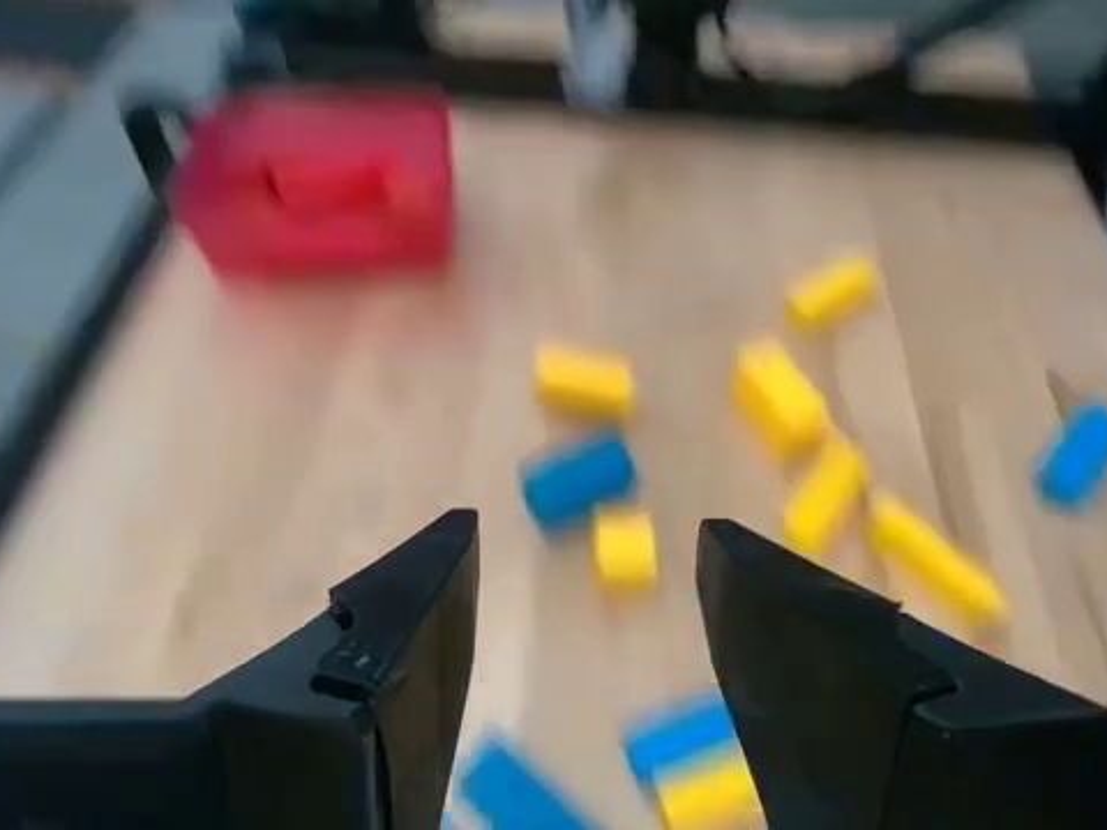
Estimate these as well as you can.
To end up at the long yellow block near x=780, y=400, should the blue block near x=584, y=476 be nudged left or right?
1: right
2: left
1
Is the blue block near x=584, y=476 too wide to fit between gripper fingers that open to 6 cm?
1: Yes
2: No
2
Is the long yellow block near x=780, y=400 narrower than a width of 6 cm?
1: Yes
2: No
1
